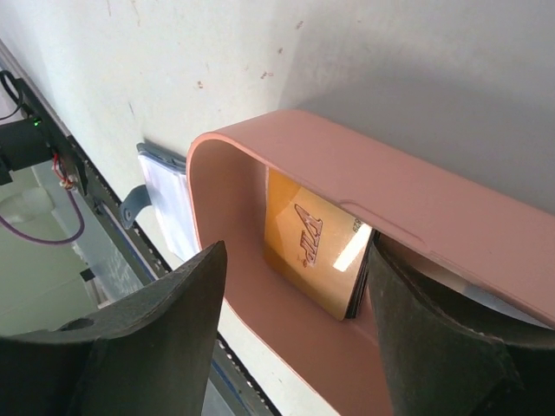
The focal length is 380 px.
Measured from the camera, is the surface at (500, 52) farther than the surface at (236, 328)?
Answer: no
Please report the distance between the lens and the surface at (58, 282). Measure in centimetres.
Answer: around 163.9 centimetres
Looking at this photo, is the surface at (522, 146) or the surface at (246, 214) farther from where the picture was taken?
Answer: the surface at (246, 214)
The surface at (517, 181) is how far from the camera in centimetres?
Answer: around 10.1 centimetres
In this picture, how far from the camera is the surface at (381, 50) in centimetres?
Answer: around 11.6 centimetres
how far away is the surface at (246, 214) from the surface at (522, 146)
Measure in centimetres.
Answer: around 12.4 centimetres
